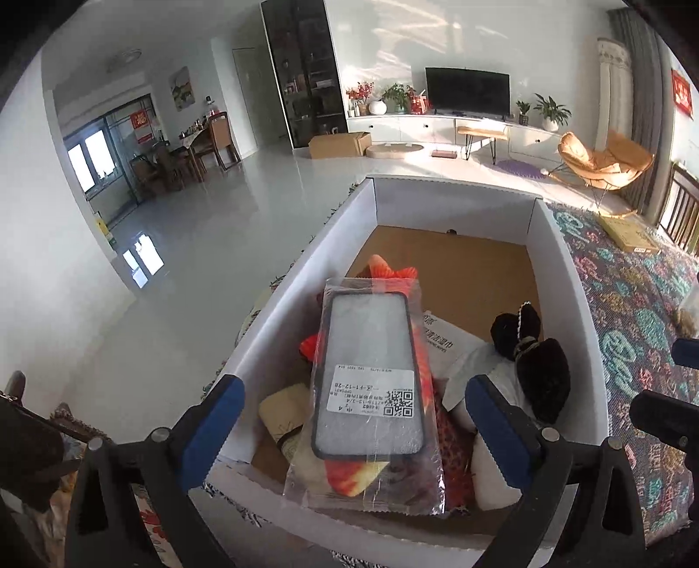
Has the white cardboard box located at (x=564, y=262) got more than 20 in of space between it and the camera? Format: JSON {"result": false}
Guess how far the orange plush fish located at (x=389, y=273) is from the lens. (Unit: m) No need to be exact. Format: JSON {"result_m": 0.30}
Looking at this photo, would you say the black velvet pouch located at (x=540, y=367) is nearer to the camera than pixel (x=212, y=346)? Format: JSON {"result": true}
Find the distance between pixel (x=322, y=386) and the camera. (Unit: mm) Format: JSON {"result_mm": 185}
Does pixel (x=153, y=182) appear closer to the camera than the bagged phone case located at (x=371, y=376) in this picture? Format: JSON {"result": false}
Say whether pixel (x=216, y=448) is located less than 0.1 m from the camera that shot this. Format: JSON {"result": true}
